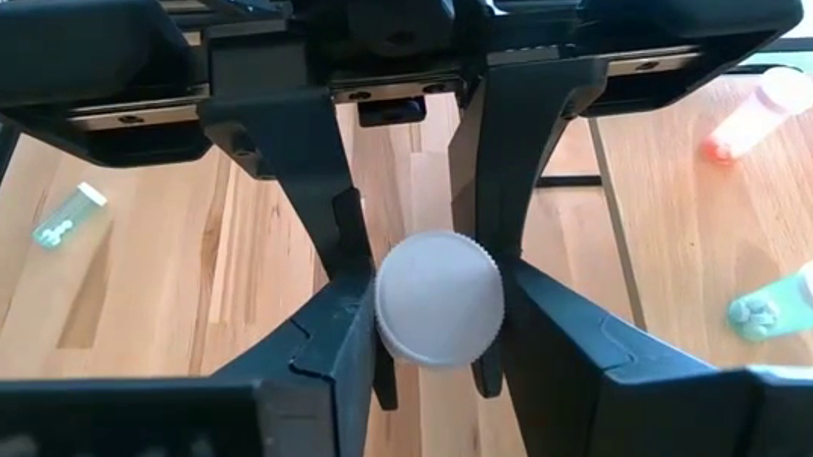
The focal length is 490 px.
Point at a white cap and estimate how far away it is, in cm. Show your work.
Pixel: (436, 280)
Opposite edges: (439, 232), (439, 365)
Apparent size = 365 - 232 = 133 px
Real size ≈ 2.5 cm
Distance from the camera = focal length * real size / apparent size = 490 * 2.5 / 133 = 9.2 cm
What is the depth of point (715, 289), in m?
0.265
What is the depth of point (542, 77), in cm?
11.5
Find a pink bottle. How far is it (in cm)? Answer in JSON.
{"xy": [783, 94], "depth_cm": 24.9}
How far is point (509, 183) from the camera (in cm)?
12.5
